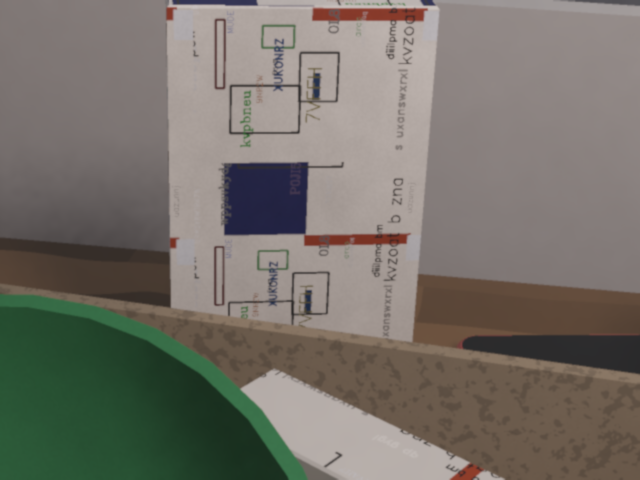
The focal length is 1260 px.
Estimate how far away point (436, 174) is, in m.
0.694
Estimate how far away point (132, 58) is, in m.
0.685
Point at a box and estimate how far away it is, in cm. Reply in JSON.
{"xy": [299, 159], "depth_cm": 40.7}
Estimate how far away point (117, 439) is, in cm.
25.5
